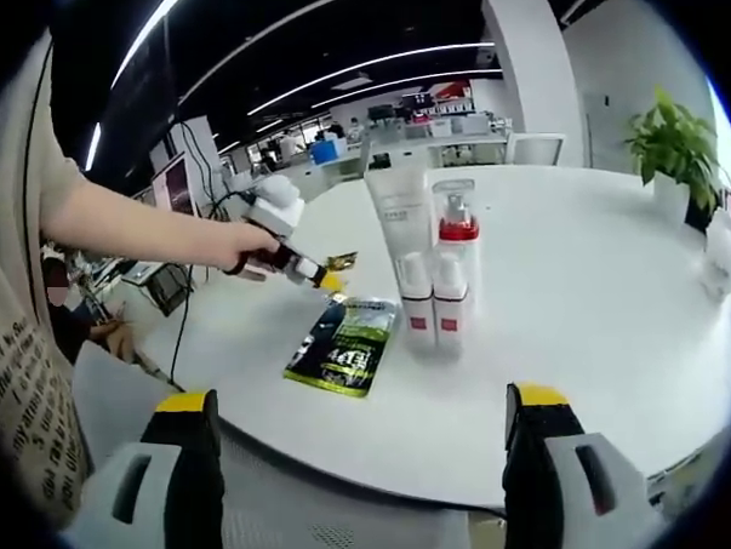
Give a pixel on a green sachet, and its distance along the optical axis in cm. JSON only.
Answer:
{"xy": [343, 346], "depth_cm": 30.7}

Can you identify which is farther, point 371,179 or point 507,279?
point 507,279

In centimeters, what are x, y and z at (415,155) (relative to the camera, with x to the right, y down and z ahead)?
(48.2, -114.6, 224.2)

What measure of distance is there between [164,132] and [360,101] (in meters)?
5.54

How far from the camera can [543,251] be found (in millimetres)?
365

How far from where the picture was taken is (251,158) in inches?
186.63

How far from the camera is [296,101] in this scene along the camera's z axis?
4.42 metres

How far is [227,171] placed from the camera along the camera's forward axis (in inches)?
140.65

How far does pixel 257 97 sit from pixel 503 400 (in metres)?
5.63

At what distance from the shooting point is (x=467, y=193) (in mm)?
206

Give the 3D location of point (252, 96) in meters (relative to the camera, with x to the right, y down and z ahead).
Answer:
(-2.182, -3.504, 3.731)

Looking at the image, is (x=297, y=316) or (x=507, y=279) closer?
(x=507, y=279)

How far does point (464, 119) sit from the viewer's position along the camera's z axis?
246.5 centimetres

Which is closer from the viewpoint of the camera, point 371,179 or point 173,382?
point 371,179

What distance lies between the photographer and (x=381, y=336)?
30.7cm

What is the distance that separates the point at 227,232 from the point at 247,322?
0.19 metres

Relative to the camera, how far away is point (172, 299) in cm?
54.3

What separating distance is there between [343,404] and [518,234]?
43.2cm
